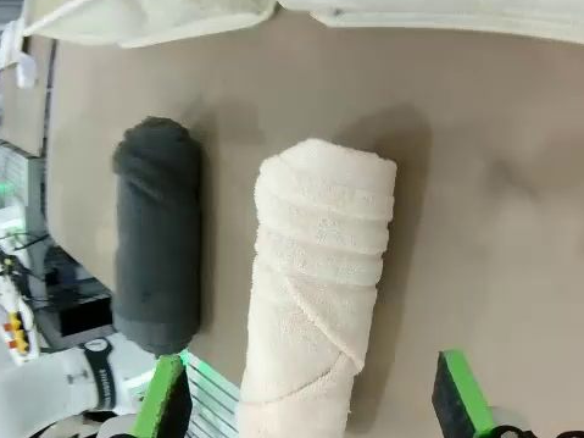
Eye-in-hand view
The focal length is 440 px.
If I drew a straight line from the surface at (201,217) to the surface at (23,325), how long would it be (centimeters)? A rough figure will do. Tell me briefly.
Measured in 3D, the distance from the surface at (201,217) to the surface at (23,325) is 168 centimeters.
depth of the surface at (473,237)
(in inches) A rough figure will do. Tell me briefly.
Looking through the camera, the surface at (473,237) is about 9 inches away.
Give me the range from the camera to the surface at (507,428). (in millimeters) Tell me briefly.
Along the camera's viewing axis, the surface at (507,428) is 92 millimeters out.
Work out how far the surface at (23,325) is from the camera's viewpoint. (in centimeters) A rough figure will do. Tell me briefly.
From where the picture was taken, the surface at (23,325) is about 162 centimeters away.
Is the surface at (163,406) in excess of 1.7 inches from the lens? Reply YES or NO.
YES
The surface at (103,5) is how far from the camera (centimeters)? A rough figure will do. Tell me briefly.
The z-distance from the camera to the surface at (103,5) is 27 centimeters.
